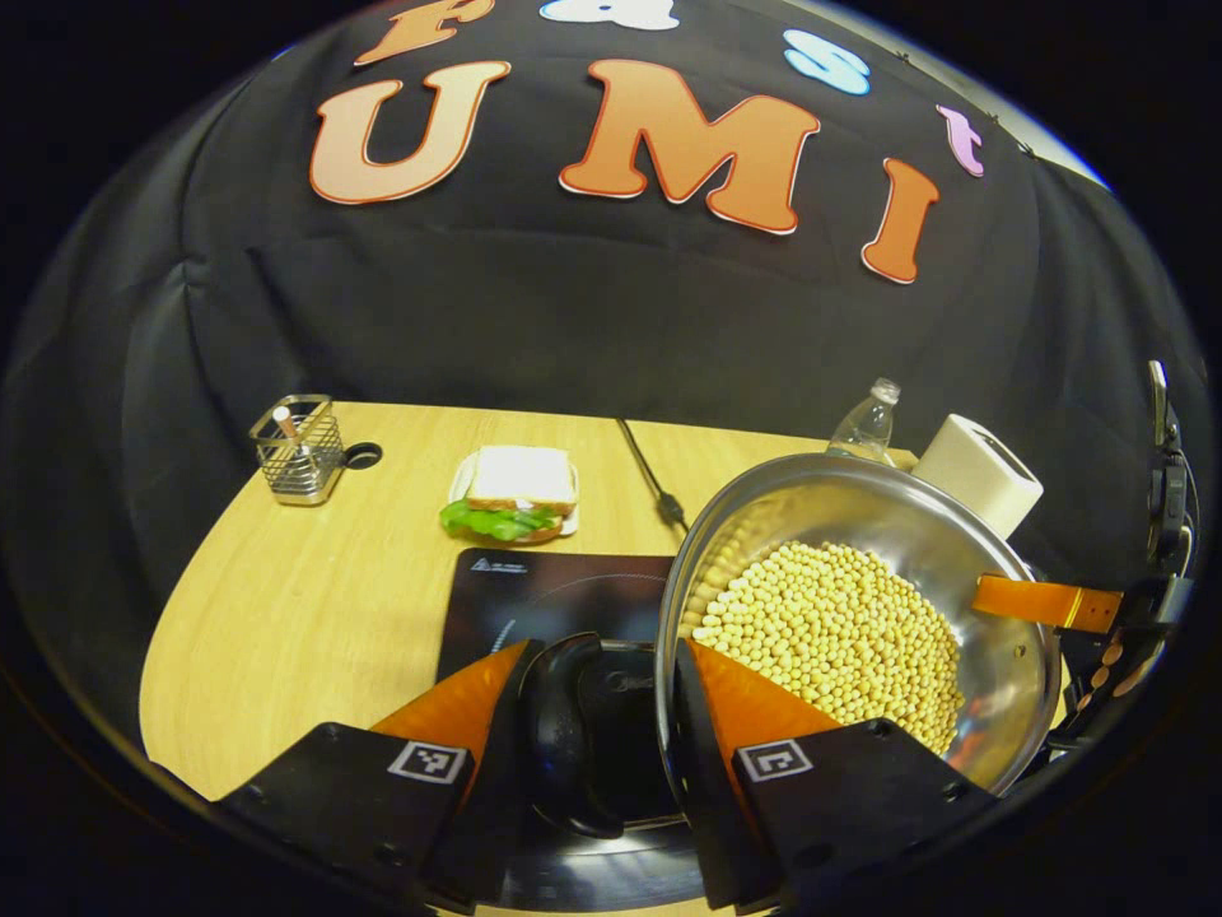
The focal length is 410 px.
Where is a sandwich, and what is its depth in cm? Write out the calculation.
Position in the image: (514, 507)
Endpoints: (466, 491), (577, 498)
Apparent span = √((577 - 466)² + (498 - 491)²) = 111 px
Actual span ≈ 10.6 cm
Distance from the camera = focal length × actual span / apparent span = 410 × 10.6 / 111 = 39.2 cm
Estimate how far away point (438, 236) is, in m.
0.430
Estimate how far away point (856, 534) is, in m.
0.228
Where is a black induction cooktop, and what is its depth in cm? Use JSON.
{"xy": [526, 596], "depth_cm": 28.6}
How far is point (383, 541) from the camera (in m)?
0.346
